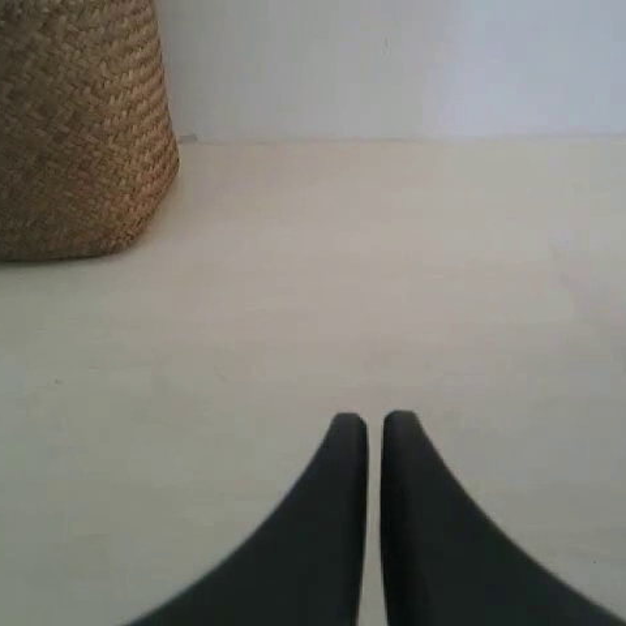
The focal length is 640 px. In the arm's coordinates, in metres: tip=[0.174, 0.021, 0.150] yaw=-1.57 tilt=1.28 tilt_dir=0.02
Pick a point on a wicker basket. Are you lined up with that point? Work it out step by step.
Wicker basket: at (72, 150)
Spot straight below the gripper: below the image
Error right in the image ≈ -0.211 m
Error up in the image ≈ 0.335 m
Image right, in the arm's axes = (cos(yaw), sin(yaw)) = (cos(-1.57), sin(-1.57)) = (0.001, -1.000)
Image up, in the arm's axes = (-sin(yaw), cos(yaw)) = (1.000, 0.001)
Move = error right · image right + error up · image up = -0.211 · (0.001, -1.000) + 0.335 · (1.000, 0.001) = (0.335, 0.211) m
Goal = tip + move = (0.174, 0.021) + (0.335, 0.211) = (0.509, 0.232) m
Distance to move = √(0.335² + 0.211²) = 0.396 m
Lined up (within 0.02 m)? 0.396 ≥ 0.02, so no
